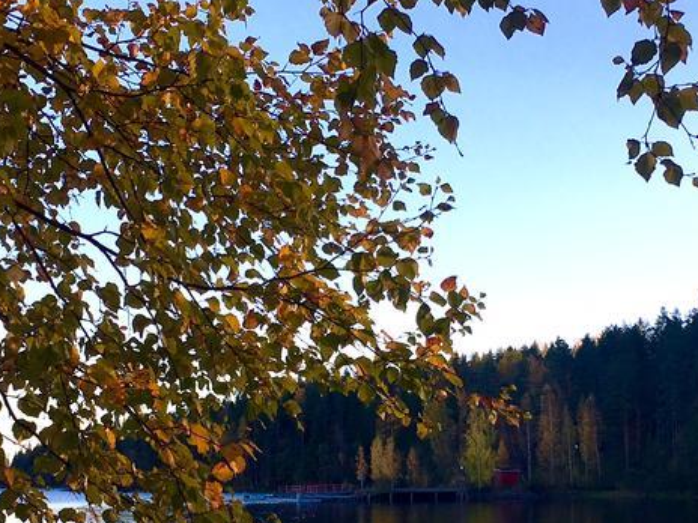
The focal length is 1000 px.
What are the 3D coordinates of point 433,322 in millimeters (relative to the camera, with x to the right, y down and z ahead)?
(439, 319, 5153)

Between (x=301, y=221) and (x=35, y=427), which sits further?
(x=301, y=221)

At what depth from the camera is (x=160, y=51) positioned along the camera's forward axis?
17.0 ft

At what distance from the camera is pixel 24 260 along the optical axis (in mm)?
4982

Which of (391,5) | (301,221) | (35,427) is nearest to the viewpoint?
(391,5)

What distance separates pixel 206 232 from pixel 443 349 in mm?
1443

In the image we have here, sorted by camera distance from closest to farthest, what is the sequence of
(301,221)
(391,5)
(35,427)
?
(391,5), (35,427), (301,221)

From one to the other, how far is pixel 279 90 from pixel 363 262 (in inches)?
48.7

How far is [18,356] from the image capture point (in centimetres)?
415

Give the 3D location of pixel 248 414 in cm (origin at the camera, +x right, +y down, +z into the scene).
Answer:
(-57, 87, 560)

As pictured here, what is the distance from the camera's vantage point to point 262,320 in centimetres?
537

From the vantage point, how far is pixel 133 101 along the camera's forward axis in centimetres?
480

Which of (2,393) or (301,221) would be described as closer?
(2,393)

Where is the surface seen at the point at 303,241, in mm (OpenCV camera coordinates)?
(-251, -105, 5509)

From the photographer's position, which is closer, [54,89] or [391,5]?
[391,5]

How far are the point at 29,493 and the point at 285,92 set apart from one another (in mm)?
2683

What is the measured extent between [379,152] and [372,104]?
4.56ft

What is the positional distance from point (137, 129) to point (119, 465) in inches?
64.8

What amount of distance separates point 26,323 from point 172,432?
0.81 meters

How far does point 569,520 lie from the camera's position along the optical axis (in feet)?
247

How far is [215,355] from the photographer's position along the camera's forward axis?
4916 millimetres

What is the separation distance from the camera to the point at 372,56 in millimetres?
3091

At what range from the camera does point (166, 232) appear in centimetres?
488
